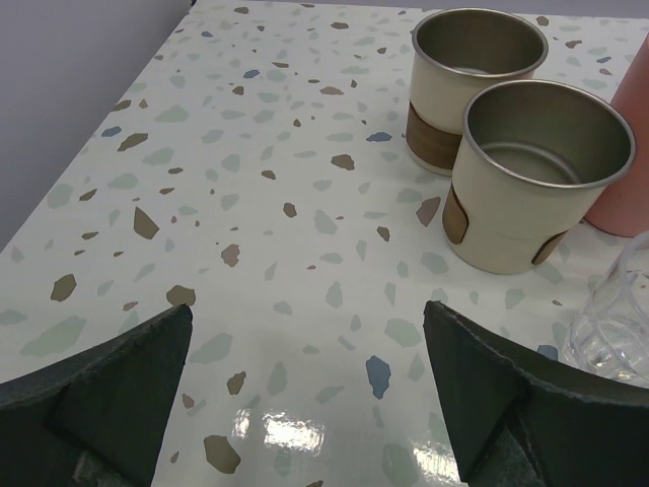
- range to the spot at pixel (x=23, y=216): 29.5 cm
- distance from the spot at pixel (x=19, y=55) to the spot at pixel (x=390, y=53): 30.3 cm
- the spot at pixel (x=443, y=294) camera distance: 22.9 cm
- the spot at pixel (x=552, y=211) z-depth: 18.1 cm
